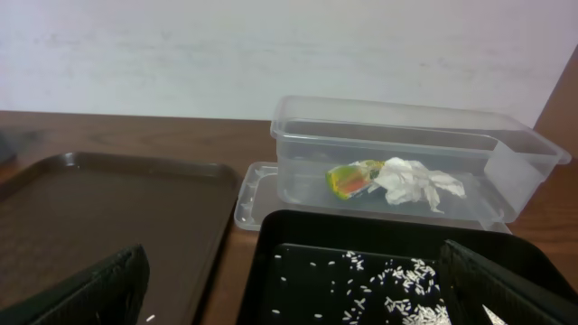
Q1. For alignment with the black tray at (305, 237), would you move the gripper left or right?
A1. The answer is right.

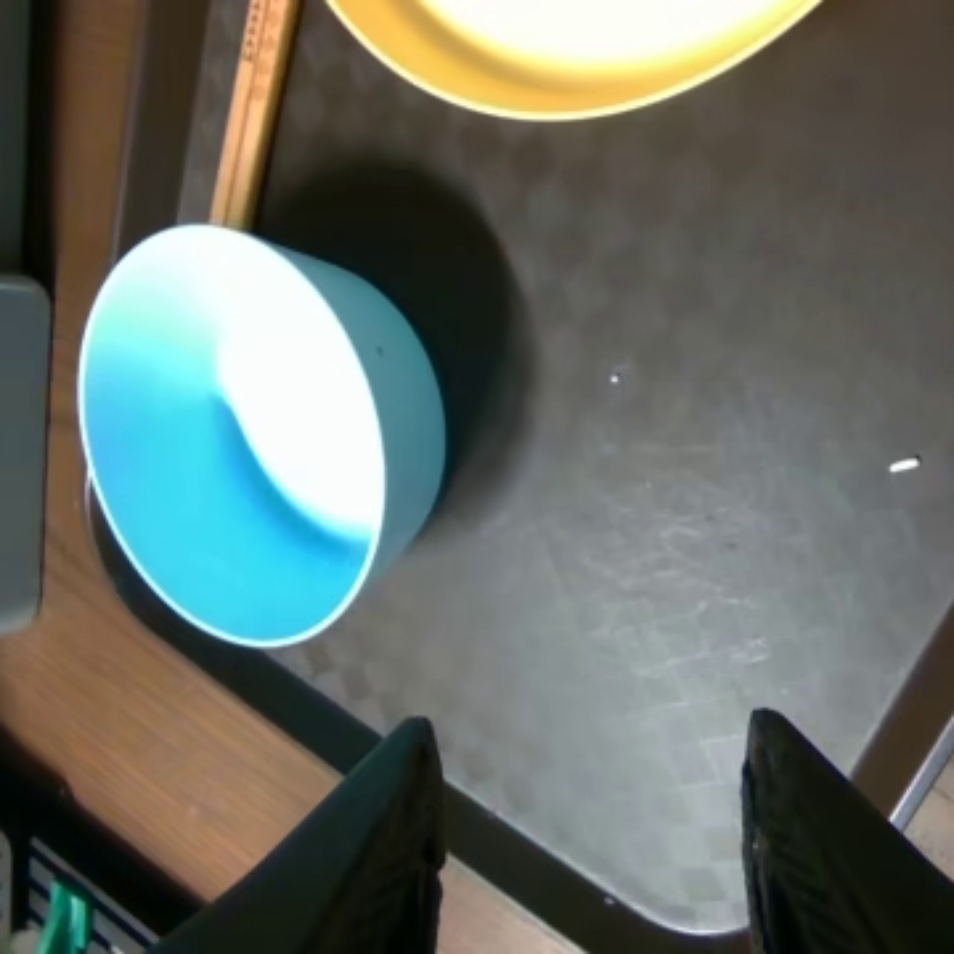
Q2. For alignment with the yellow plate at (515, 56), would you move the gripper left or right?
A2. The answer is left.

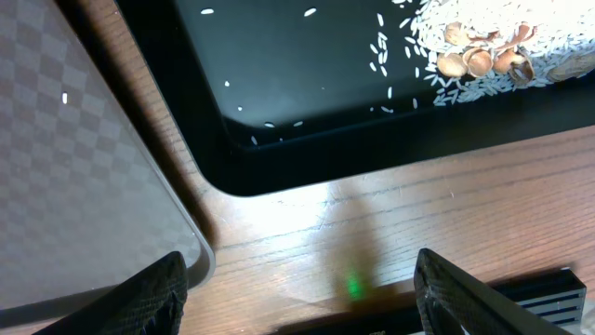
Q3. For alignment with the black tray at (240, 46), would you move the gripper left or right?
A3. The answer is left.

